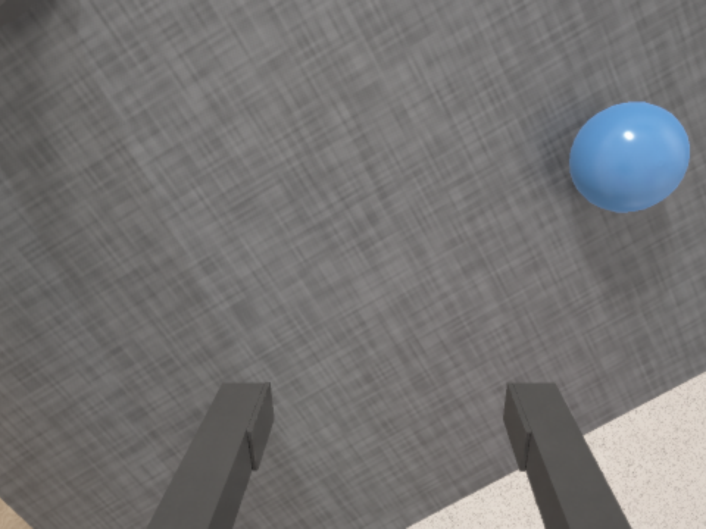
The ball at (x=630, y=156) — depth? Give it in inches. A rough figure will do.
=> 9 inches
Pixel (x=25, y=122) is how far from the camera? Give it in inches. A rough figure will do.
=> 10 inches
dist the ball at (x=630, y=156) to pixel (x=63, y=2)? Give it in inches. A rough figure will do.
=> 11 inches
